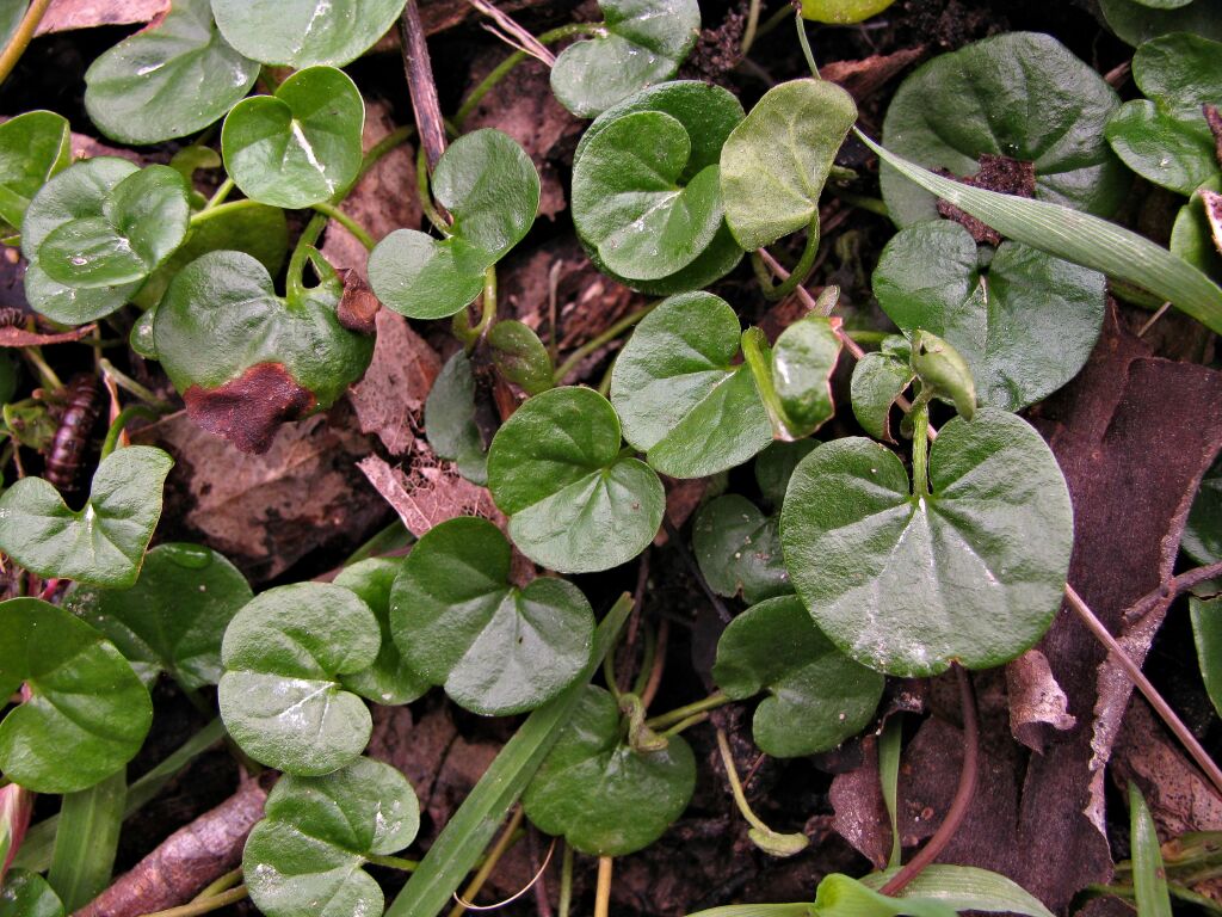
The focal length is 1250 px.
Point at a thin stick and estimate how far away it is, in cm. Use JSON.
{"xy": [960, 793], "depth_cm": 10.3}
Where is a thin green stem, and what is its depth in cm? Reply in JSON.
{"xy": [600, 342], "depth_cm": 11.4}
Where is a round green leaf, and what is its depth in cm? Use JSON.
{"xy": [932, 546], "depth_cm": 9.4}
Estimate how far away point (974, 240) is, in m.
0.105
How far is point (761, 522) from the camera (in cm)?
10.8
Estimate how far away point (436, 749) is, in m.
0.117
